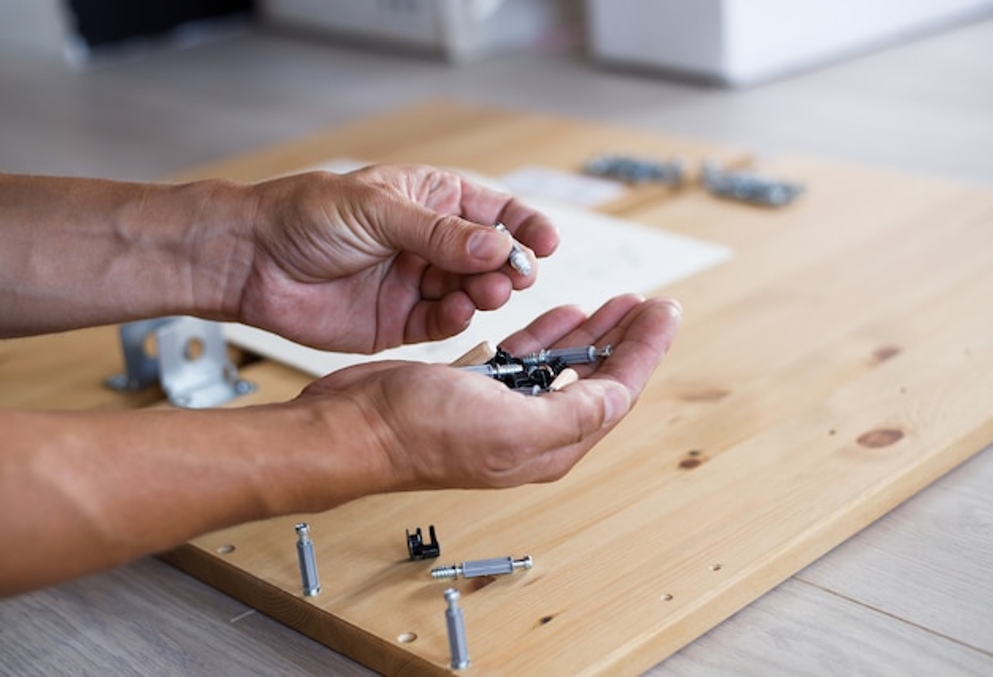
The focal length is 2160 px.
Input: How long is the silver screw at <483, 568> please? I need it in cm. Leave out the unit.
Output: 4.6
Input: Determine the physical width of the silver screw at <483, 568>. I need it in cm. Leave out the unit.
Output: 0.6
Input: Can you see whether the white paper sheet at <559, 283> or the metal dowel pin at <456, 630> is farther from the camera?
Output: white paper sheet
Input: Tell me how far into the scene the silver screw at <483, 568> sits, measured from the camera. I need it in cm. Leave out the unit.
Output: 97.1
Input: What is the Euclidean distance between the white paper sheet at <559, 283> and the metal dowel pin at <456, 630>? I need it in cm. Leave out the unit.
Output: 41.8
